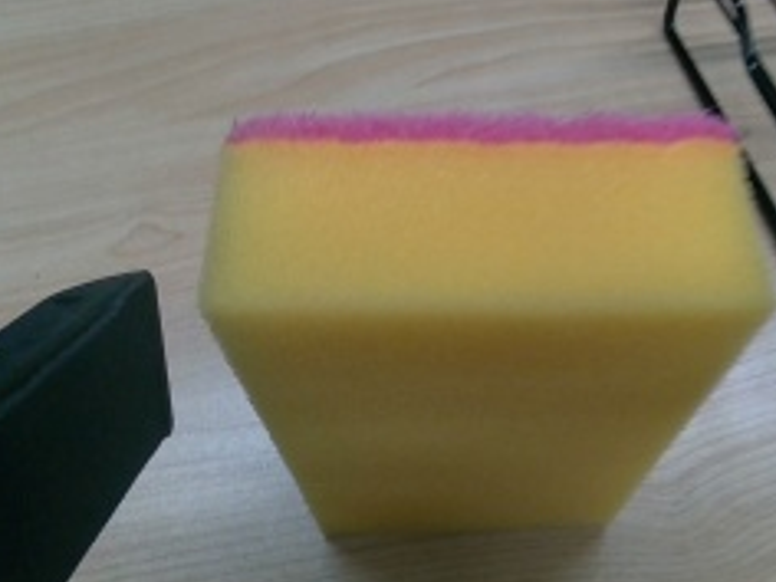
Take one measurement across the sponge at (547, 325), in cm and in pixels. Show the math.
Actual span ≈ 6.7 cm
Opposite edges: (212, 325), (757, 325)
Apparent span = 757 − 212 = 545 px
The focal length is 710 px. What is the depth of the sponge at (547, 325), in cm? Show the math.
Distance from the camera = focal length × actual span / apparent span = 710 × 6.7 / 545 = 8.7 cm
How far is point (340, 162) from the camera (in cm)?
9.5
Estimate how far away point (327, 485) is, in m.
0.139
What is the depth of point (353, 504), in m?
0.151
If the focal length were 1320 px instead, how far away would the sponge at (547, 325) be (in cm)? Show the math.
Distance from the camera = focal length × actual span / apparent span = 1320 × 6.7 / 545 = 16.2 cm
